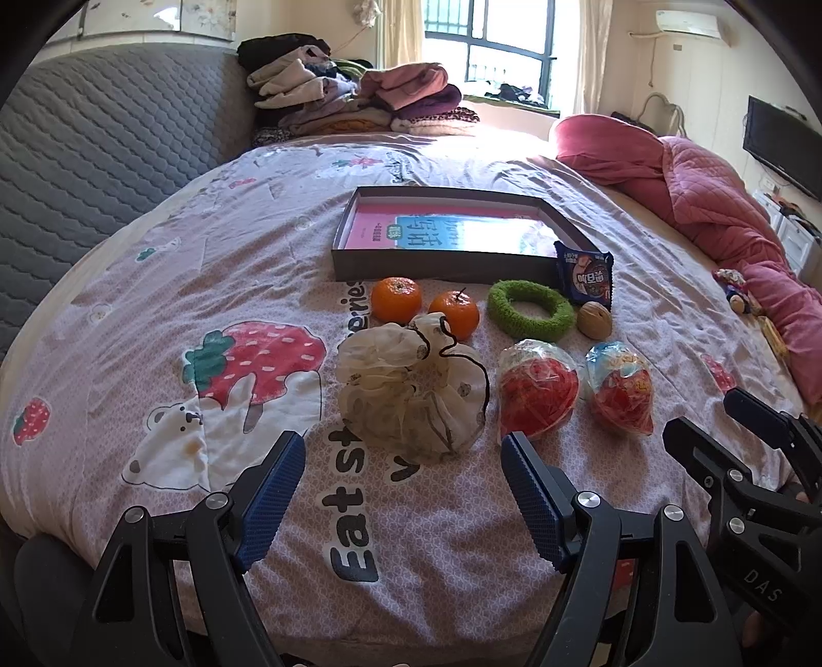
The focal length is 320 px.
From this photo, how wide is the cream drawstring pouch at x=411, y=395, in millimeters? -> It measures about 87 mm.
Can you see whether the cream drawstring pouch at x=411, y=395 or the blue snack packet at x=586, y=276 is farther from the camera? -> The blue snack packet, by depth.
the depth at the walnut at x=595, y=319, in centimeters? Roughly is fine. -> It's about 23 cm away.
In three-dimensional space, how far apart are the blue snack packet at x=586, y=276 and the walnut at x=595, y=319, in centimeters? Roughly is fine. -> It's about 6 cm.
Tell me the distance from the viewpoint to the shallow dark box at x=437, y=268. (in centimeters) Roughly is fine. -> Roughly 29 cm from the viewpoint.
